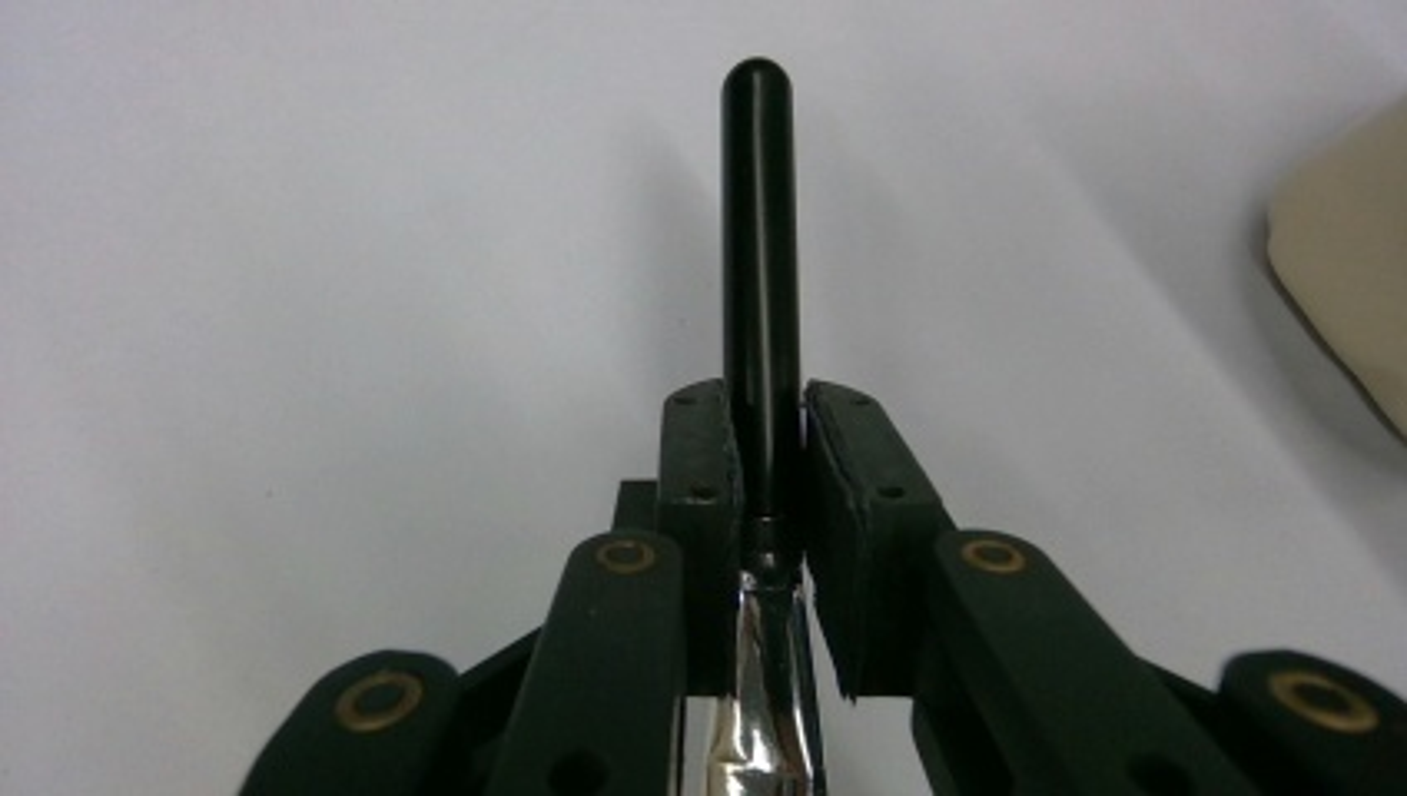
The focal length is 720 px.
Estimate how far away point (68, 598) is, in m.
0.128
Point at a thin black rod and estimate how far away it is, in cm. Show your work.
Pixel: (758, 174)
Endpoints: (761, 61), (761, 519)
Size in the image = 519 − 61 = 458 px
Real size ≈ 6.0 cm
Depth = focal length × real size / size in the image = 720 × 6.0 / 458 = 9.4 cm
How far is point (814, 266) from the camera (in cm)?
15.4
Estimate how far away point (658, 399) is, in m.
0.145
